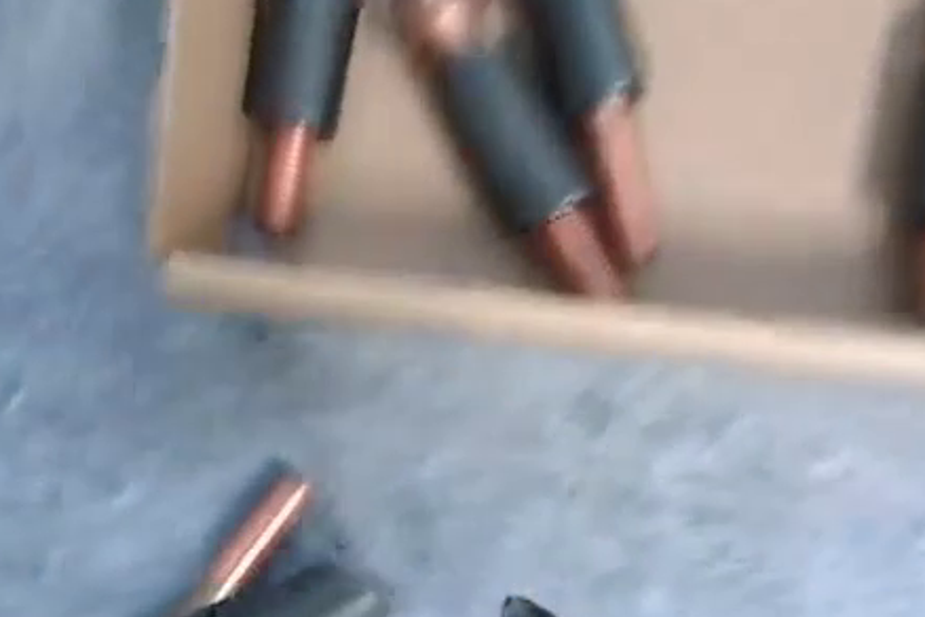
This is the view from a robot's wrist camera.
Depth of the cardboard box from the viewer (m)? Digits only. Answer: 0.18
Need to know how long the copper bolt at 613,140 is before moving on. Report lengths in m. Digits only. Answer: 0.03
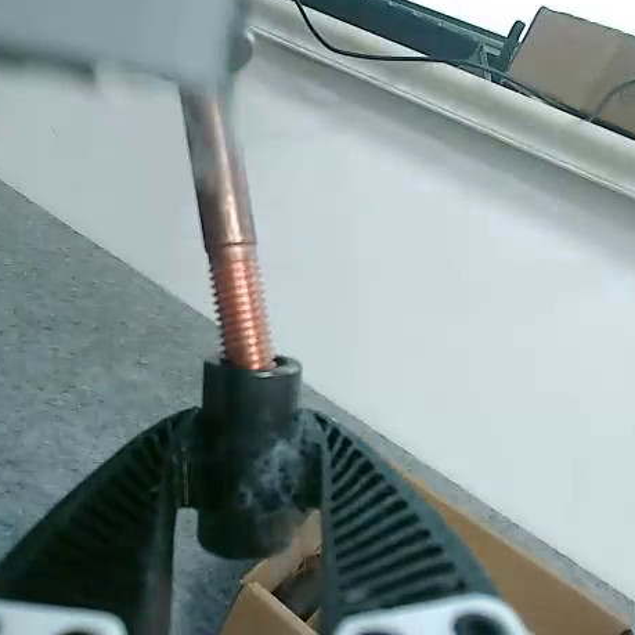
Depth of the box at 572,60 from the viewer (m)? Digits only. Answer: 0.41
